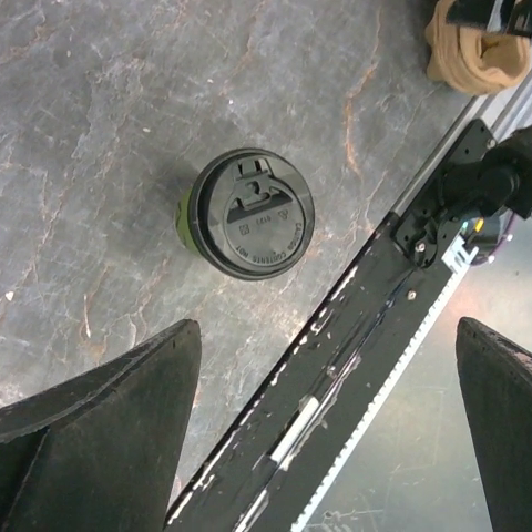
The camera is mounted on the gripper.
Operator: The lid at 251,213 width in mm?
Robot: ~84 mm
